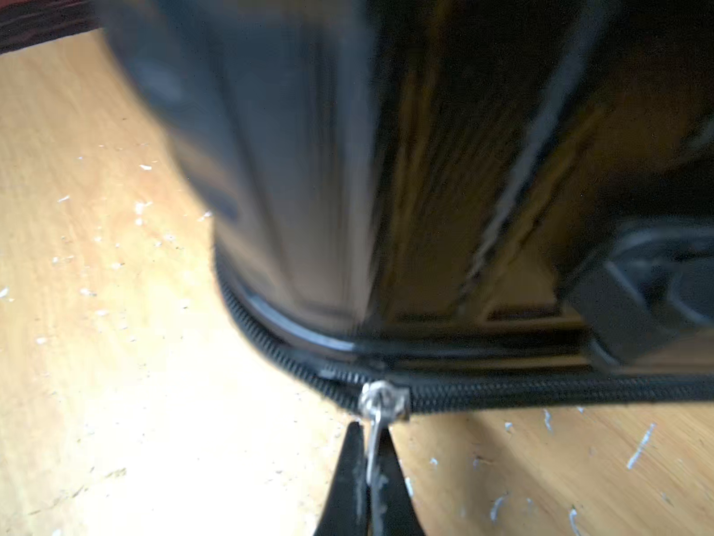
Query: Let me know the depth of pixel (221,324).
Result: 0.198 m.
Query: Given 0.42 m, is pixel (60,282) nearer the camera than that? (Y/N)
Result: Y.
